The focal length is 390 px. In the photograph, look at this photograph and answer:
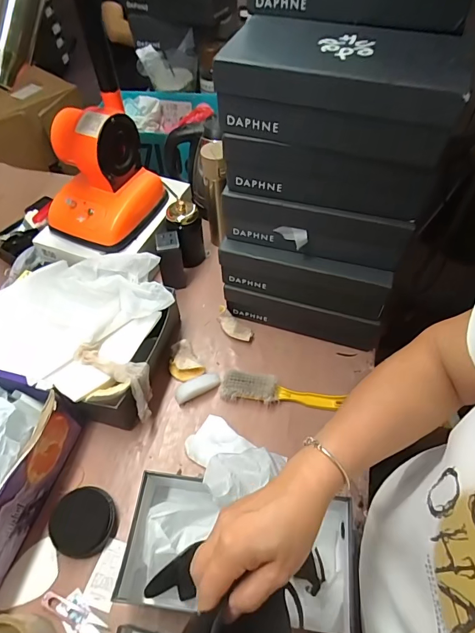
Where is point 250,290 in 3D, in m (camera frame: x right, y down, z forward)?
(0.025, -0.049, 0.746)

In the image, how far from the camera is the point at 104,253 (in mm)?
774

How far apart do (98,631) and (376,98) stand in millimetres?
758

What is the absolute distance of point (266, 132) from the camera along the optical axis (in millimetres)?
534

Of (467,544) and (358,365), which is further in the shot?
(358,365)

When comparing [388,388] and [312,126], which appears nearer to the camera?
[388,388]

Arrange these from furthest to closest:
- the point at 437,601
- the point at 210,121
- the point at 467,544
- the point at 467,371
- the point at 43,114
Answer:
1. the point at 43,114
2. the point at 210,121
3. the point at 467,371
4. the point at 437,601
5. the point at 467,544

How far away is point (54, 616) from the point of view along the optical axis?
0.54 meters

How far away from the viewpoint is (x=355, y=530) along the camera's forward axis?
0.59 meters

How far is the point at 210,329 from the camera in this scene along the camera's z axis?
2.675 feet

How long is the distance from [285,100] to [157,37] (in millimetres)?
824

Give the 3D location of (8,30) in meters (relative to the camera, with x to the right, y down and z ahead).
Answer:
(-0.292, -0.365, 0.503)

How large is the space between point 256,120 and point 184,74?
718 millimetres

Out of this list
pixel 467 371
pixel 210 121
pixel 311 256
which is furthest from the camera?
pixel 210 121

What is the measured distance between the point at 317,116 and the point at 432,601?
0.50m

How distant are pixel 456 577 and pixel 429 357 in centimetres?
18.2

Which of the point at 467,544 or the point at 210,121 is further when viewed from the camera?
the point at 210,121

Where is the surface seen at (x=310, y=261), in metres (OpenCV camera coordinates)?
(0.122, -0.093, 0.659)

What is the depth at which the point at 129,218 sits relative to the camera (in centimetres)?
80.0

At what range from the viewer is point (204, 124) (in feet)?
2.83

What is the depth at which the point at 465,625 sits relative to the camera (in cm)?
25.0

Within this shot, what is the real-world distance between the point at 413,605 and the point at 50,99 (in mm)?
1771

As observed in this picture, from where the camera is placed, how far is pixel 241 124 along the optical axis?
1.759 ft
